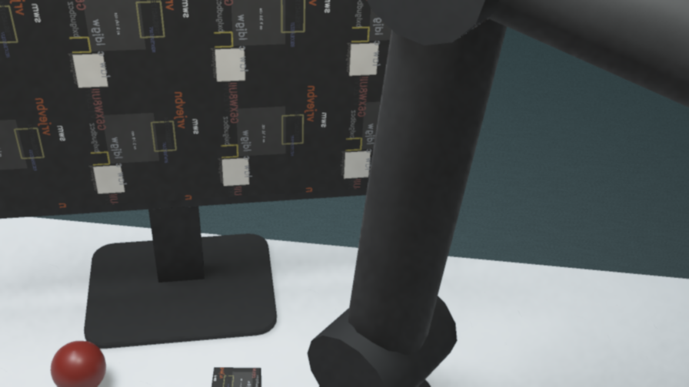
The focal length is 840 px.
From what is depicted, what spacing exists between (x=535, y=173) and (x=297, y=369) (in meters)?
1.512

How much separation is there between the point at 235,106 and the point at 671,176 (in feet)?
5.851

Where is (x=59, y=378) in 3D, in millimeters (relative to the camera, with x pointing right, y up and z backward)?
(-293, -190, -867)

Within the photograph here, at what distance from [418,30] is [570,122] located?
209.6 centimetres

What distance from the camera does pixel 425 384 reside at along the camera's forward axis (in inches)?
34.89

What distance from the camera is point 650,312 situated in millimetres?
1029

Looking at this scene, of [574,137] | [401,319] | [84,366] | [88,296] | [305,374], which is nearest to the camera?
[401,319]

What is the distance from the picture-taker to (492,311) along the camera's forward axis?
3.344ft

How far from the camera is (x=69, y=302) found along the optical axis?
1002 mm

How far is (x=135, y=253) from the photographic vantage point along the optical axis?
41.64 inches

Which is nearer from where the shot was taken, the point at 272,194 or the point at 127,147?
the point at 127,147

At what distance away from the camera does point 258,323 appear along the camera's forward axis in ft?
3.200

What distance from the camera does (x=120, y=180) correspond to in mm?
902

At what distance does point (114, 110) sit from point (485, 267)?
50.4cm

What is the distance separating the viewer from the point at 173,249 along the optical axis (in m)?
0.989

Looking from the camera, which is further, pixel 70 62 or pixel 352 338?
pixel 70 62

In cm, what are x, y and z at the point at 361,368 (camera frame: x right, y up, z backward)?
(1.5, -15.5, -74.9)
